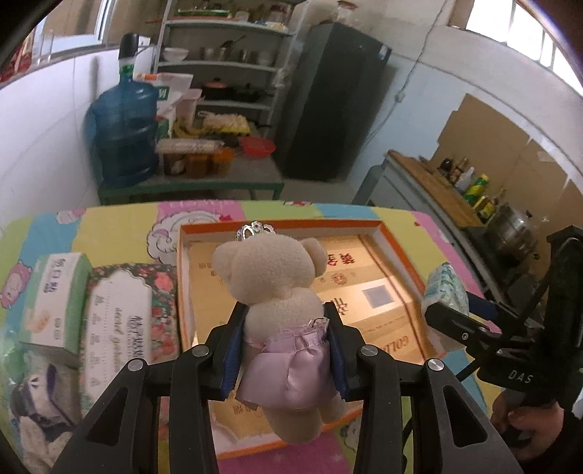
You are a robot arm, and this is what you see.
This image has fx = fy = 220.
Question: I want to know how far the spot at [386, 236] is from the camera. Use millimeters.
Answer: Somewhere near 336 millimeters.

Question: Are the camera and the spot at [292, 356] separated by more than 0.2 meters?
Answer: no

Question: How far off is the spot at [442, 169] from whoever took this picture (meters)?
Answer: Close to 1.145 meters.

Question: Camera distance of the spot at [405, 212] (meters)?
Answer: 0.469 meters from the camera.

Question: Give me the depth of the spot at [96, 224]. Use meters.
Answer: It's 0.228 meters away.

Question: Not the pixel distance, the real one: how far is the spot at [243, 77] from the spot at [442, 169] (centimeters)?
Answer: Best guess: 173.4 centimeters.

